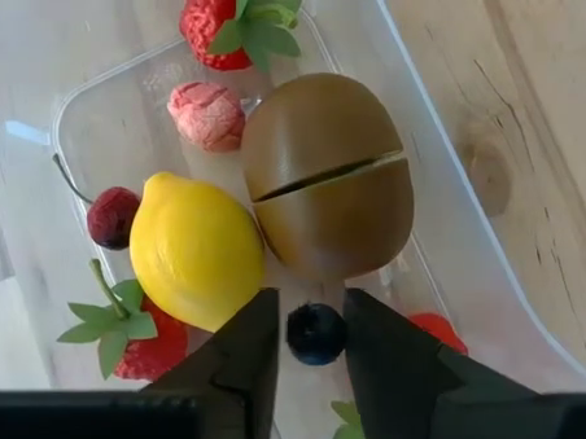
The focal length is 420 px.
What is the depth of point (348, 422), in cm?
16.3
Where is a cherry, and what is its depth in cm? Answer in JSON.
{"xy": [112, 215], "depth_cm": 15.2}
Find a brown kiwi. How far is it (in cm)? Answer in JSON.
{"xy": [329, 175], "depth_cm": 11.9}
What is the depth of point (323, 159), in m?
0.118
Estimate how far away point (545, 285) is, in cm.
15.7
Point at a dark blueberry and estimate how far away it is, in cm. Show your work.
Pixel: (316, 336)
Edges: (317, 303), (317, 365)
Span in the image = 365 - 303 = 62 px
True span ≈ 1.4 cm
Depth = focal length * true span / span in the image = 420 * 1.4 / 62 = 9.5 cm
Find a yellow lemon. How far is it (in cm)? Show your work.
Pixel: (197, 253)
Edges: (132, 234), (265, 273)
Span in the image = sqrt((265 - 132)^2 + (273 - 234)^2) = 139 px
True span ≈ 4.5 cm
Depth = focal length * true span / span in the image = 420 * 4.5 / 139 = 13.6 cm
